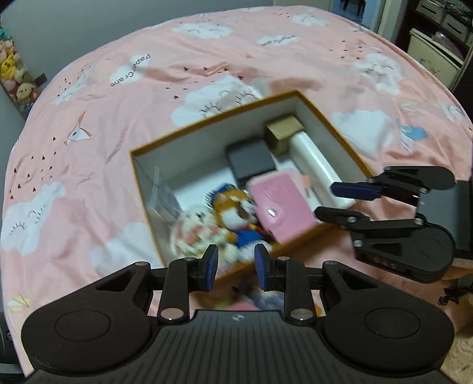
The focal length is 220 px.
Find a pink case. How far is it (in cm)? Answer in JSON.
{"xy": [284, 214], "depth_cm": 28.8}
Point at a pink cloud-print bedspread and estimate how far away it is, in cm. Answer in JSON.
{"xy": [74, 221], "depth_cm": 34.5}
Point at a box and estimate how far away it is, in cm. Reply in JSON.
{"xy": [191, 175], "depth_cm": 39.8}
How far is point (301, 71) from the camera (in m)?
0.399
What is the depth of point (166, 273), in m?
0.087
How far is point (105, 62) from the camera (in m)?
0.722
